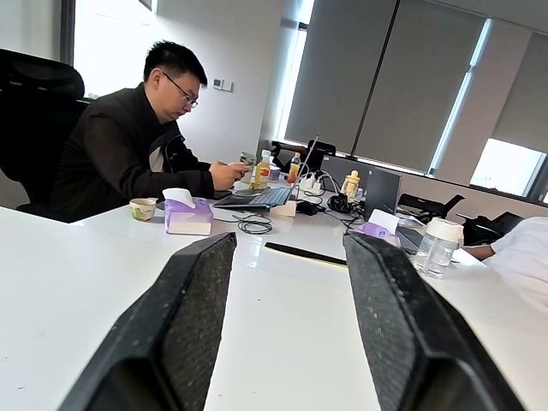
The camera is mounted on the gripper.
Relative to the camera, the spot at pixel column 382, row 258 sits at a depth of 3 inches.
From where the picture was taken, the spot at pixel column 91, row 199 is about 35 inches away.
The camera is separated from the spot at pixel column 36, row 66 by 38 inches.
Measured from the camera, the spot at pixel column 12, row 375 is 9 inches away.
The range from the camera to the spot at pixel column 254, row 235 is 27 inches.
The spot at pixel column 296, row 294 lies at roughly 18 inches from the camera.
